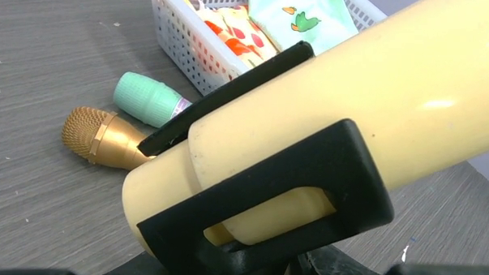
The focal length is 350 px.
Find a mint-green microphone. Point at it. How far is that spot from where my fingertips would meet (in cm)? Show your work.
Where the fingertips would meet: pixel (246, 216), depth ≈ 14.9 cm
Mint-green microphone: pixel (145, 98), depth ≈ 34.0 cm
Ahead = object depth − fingertip depth = 34.0 − 14.9 = 19.1 cm
Right of the fingertips ≈ -10.1 cm
Down from the fingertips ≈ -9.1 cm
Total distance = √(ahead² + right² + down²) = √(19.1² + (-10.1)² + (-9.1)²) = 23.4 cm
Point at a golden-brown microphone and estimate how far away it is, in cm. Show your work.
Pixel: (102, 139)
Edges: (101, 164), (113, 113)
Span in the image = √((113 − 101)² + (164 − 113)²) = 52 px
Real span ≈ 4.5 cm
Distance from the camera = focal length × real span ÷ span in the image = 350 × 4.5 ÷ 52 = 30.3 cm
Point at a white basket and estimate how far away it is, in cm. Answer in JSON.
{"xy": [184, 42], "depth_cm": 38.6}
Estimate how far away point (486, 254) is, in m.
0.451
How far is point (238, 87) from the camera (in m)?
0.078
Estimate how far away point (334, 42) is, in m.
0.499
